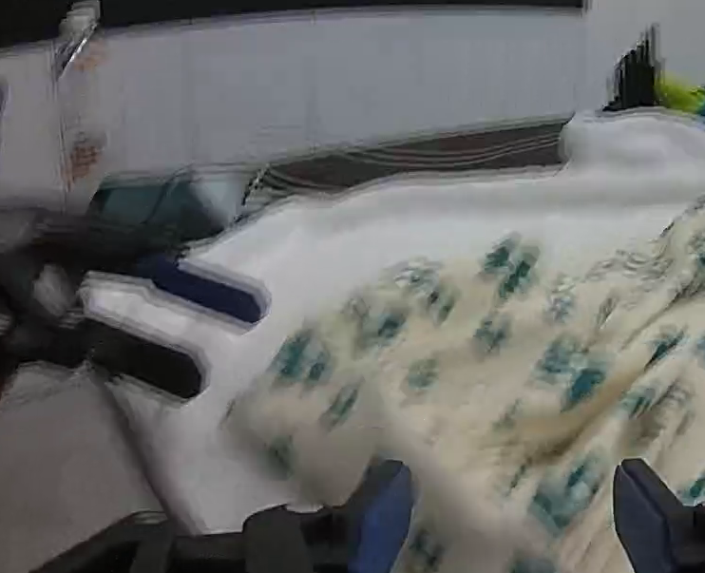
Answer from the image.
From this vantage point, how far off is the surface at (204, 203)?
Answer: 58.3 cm
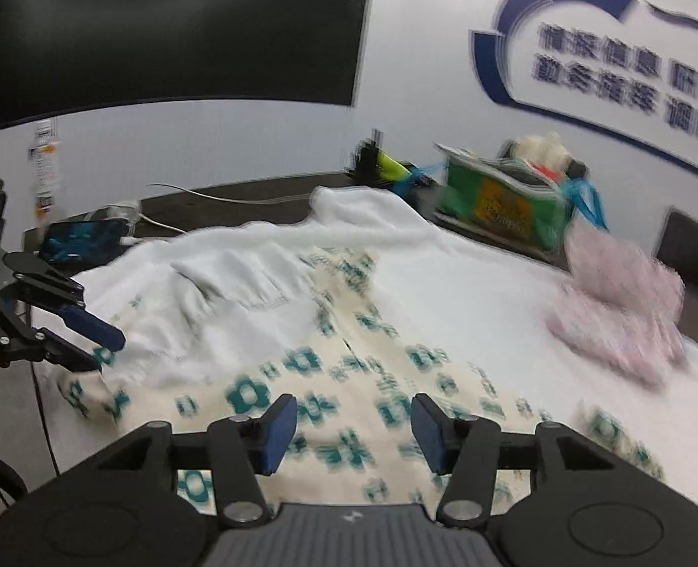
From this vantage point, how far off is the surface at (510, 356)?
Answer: 35.1 cm
